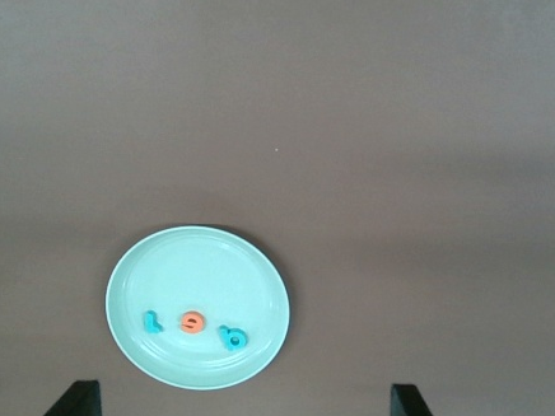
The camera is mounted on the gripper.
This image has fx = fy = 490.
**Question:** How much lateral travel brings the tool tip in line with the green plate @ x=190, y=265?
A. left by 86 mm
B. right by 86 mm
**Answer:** A

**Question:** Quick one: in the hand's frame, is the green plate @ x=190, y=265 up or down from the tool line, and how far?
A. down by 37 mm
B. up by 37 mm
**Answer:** A

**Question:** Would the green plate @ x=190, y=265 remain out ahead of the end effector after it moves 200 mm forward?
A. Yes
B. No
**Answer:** A

